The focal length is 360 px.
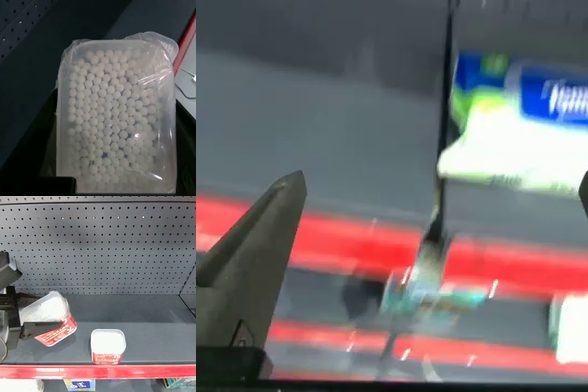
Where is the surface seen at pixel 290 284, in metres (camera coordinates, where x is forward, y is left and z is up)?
(0.613, 0.170, -0.149)

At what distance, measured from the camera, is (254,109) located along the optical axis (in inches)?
11.54

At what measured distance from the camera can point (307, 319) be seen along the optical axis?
0.59 metres

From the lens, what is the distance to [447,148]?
0.956 feet

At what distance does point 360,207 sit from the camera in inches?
10.17

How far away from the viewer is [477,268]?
0.911 ft

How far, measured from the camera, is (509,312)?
0.62 metres

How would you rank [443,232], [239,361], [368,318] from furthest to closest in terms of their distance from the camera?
[368,318] > [443,232] > [239,361]

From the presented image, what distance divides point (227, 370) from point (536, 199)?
260 millimetres

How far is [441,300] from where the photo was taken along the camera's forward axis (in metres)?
0.52

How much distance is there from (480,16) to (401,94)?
164mm

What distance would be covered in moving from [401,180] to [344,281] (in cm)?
39.4

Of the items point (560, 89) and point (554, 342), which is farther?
point (554, 342)

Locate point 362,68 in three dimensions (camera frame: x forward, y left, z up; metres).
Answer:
(0.328, 0.026, 0.115)

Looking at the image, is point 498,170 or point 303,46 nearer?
point 498,170

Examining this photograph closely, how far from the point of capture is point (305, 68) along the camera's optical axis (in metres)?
0.32

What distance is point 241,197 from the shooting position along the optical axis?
0.26m

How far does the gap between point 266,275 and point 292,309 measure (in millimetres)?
538

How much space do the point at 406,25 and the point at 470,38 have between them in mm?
69

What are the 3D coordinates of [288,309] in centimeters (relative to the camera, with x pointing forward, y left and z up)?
(58.9, 16.5, -18.4)

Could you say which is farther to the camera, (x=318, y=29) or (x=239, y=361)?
(x=318, y=29)

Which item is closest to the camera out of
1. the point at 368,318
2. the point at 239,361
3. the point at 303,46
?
the point at 239,361

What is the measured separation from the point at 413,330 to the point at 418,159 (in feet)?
1.31
